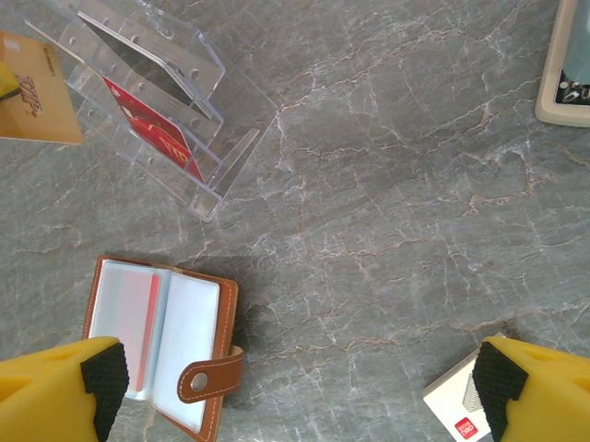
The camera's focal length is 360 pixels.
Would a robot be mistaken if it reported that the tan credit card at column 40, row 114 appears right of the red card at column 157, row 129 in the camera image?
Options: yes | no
yes
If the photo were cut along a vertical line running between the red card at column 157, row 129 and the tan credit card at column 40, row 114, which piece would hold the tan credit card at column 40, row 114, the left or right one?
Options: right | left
left
